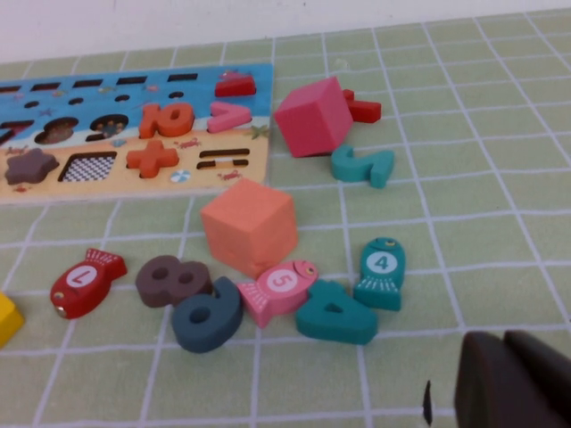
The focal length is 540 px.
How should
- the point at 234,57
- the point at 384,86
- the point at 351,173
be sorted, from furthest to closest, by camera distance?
1. the point at 234,57
2. the point at 384,86
3. the point at 351,173

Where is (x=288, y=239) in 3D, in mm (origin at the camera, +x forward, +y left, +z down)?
(295, -6, 10)

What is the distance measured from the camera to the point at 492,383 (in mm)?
90

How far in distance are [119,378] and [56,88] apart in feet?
1.034

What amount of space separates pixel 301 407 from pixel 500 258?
0.444ft

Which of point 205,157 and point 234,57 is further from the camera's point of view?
point 234,57

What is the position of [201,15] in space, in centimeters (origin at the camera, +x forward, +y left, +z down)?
(52.4, 7.5, -19.8)

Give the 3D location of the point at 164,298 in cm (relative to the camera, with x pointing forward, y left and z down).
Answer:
(27.6, 5.8, 4.0)

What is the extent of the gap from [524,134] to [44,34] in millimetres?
444

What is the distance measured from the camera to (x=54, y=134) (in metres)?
0.413

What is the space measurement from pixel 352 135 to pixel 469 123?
0.272 feet

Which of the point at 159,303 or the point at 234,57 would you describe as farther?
the point at 234,57

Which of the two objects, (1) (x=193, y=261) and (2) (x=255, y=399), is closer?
(2) (x=255, y=399)

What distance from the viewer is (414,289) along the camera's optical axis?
0.905ft

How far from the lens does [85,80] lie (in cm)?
48.0

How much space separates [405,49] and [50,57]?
0.345 metres

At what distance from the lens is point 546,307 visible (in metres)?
0.261

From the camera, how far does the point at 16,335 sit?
27.3 cm

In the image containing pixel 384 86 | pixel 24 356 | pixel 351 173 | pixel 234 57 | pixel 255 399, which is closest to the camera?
pixel 255 399

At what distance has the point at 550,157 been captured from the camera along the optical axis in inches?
13.74

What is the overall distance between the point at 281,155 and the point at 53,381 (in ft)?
0.668

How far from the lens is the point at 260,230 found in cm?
27.1

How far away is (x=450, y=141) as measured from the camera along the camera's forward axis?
1.223ft
